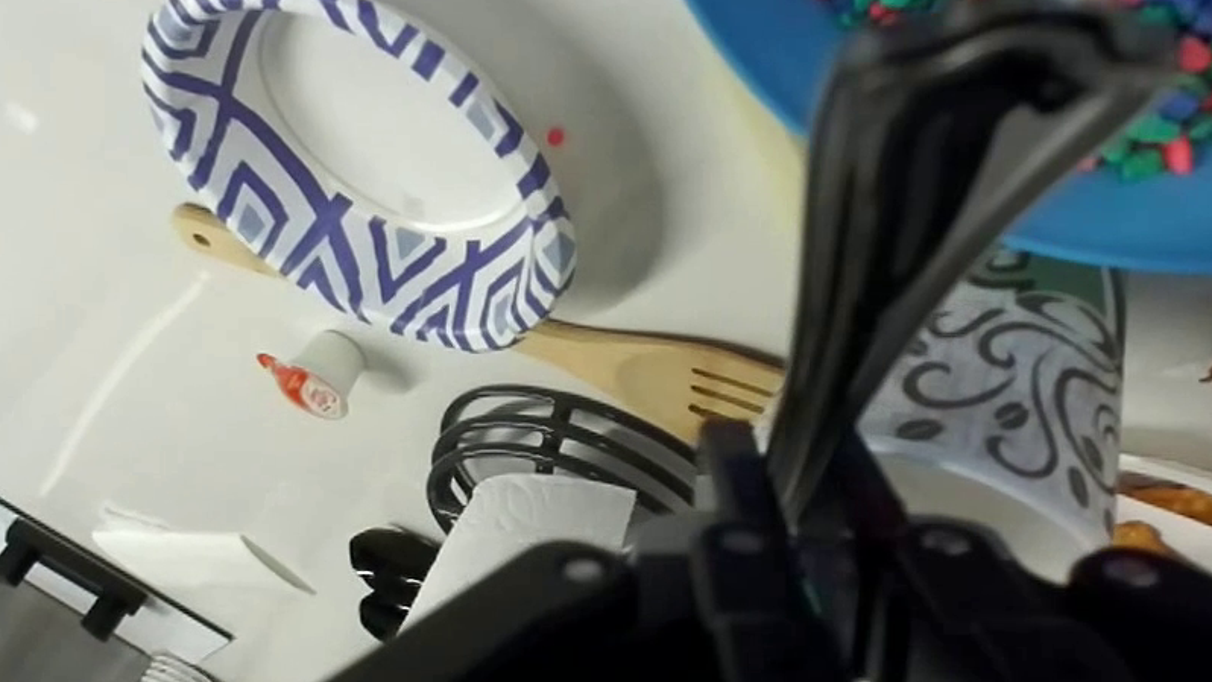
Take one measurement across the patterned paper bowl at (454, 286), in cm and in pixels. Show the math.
Physical span ≈ 14.4 cm
Edges: (163, 7), (554, 301)
Apparent span = sqrt((554 - 163)^2 + (301 - 7)^2) = 489 px
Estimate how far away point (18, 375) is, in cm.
72.9
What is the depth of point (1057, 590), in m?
0.126
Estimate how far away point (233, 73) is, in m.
0.370
